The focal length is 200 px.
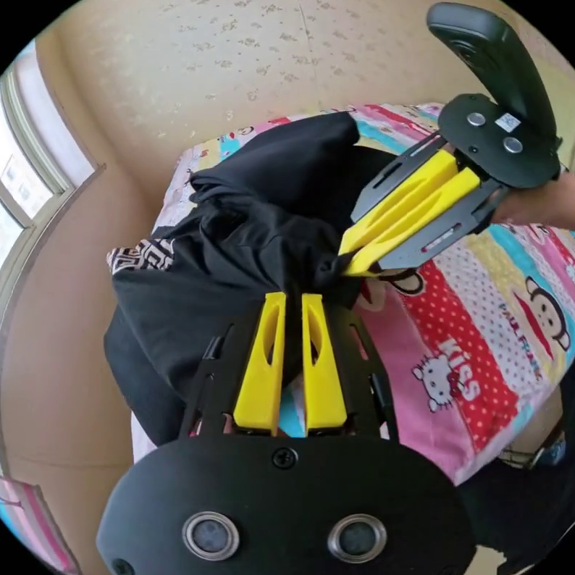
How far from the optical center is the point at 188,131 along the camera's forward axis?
93.1 centimetres

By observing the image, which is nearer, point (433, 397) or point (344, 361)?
point (344, 361)

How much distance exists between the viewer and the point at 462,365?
0.694ft

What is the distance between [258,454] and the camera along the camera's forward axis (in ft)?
0.145

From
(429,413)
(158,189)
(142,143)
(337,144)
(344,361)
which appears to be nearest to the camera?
(344,361)

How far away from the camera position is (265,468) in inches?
1.60

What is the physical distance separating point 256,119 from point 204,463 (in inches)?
54.77

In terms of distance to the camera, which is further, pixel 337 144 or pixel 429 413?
pixel 337 144

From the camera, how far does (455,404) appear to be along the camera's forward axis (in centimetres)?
18.8

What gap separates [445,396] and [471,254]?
27.6 centimetres

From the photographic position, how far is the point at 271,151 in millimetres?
256

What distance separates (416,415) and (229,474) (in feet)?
0.867

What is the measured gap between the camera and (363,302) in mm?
291

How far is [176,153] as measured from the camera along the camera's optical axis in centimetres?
101.4

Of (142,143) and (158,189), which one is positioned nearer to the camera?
(142,143)

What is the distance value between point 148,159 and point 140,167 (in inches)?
3.18

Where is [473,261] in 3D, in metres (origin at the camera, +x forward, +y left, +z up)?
(0.289, -0.351, 0.056)

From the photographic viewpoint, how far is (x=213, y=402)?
6.3 cm

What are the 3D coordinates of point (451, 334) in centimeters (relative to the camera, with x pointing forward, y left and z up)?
(23.9, -24.3, -6.6)

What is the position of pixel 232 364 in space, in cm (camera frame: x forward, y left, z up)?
(7.7, 2.3, -3.1)

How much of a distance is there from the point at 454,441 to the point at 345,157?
1.410ft

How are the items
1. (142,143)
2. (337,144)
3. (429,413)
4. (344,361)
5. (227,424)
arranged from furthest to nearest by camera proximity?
1. (142,143)
2. (337,144)
3. (429,413)
4. (344,361)
5. (227,424)

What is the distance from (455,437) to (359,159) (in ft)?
1.409
